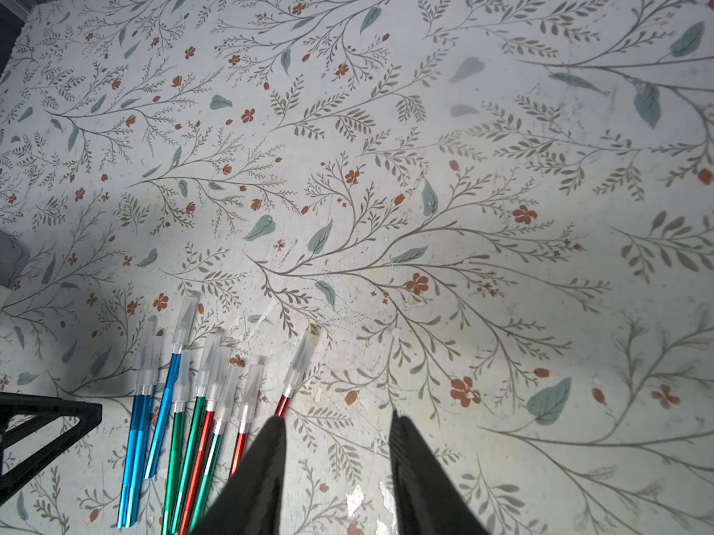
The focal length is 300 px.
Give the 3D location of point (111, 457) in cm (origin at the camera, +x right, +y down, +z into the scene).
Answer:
(-22.0, 15.9, 25.9)

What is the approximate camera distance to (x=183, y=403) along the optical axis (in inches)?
9.89

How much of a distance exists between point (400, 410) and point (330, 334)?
73 millimetres

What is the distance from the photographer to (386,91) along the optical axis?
0.280 meters

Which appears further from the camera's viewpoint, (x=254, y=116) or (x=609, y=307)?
(x=254, y=116)

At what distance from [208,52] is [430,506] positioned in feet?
1.486

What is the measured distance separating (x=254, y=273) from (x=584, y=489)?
0.880 ft

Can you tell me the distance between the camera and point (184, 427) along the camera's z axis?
0.250 metres

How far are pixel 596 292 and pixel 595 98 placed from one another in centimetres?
13.9

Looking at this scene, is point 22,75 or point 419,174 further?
point 22,75

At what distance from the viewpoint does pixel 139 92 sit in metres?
0.365

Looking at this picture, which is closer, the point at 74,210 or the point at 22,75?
the point at 74,210

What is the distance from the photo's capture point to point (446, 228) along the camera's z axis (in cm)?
23.8

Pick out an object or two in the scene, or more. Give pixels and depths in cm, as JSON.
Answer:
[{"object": "lone red knife", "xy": [283, 405], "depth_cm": 22.8}]

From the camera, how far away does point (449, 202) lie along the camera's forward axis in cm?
24.3

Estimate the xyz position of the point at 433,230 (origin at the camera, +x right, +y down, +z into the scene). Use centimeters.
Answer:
(5.9, -2.7, 24.0)

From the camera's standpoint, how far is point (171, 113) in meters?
0.342

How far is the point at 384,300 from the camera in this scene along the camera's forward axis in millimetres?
236
